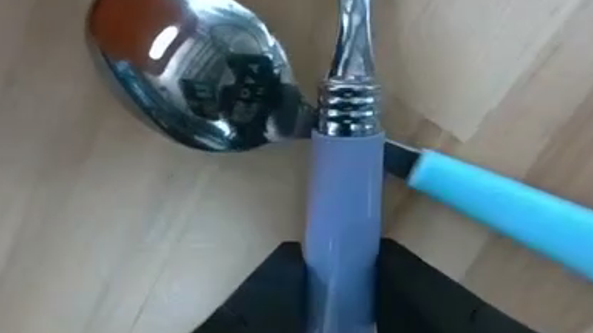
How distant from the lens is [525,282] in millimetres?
116

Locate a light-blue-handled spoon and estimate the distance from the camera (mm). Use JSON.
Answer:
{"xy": [569, 228], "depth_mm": 100}

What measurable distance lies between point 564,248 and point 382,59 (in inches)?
2.13

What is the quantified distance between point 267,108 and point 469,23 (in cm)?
4.2

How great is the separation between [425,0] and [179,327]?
0.311 ft

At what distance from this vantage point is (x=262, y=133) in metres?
0.098

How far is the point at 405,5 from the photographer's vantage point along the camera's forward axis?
9.5 cm

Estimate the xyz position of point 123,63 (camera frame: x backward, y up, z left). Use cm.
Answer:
(-9.8, 2.0, 3.4)

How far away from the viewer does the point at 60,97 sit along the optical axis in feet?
0.341

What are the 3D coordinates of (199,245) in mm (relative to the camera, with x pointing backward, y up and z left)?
(-116, -19, 23)

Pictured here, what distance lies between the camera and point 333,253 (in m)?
0.094

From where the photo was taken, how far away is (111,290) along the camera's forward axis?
12.1 centimetres

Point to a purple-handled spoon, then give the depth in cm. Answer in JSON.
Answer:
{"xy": [339, 207], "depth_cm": 9.3}

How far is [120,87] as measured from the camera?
0.100m

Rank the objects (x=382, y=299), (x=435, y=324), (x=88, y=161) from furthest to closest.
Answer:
1. (x=88, y=161)
2. (x=382, y=299)
3. (x=435, y=324)

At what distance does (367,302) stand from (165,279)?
51 mm

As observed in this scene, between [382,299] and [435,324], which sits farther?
[382,299]

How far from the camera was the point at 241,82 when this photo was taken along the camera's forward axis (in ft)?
0.310

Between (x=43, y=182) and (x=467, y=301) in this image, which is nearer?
(x=467, y=301)
